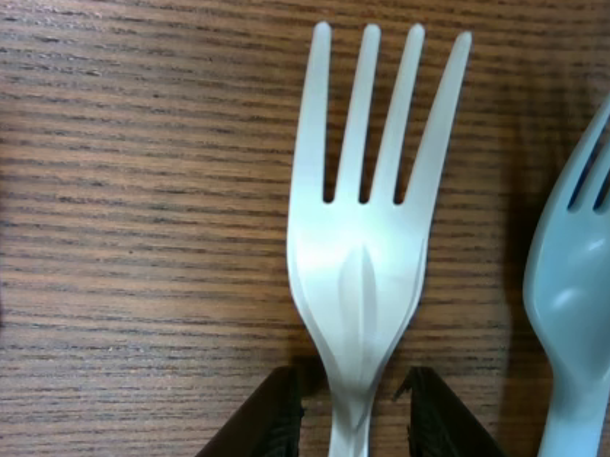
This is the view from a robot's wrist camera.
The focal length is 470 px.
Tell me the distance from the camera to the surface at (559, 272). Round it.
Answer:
about 9 centimetres
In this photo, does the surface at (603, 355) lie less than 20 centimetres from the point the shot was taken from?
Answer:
yep
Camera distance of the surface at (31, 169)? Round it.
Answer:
about 9 centimetres
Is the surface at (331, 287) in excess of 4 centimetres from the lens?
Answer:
yep
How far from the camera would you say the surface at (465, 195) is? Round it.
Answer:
about 9 centimetres
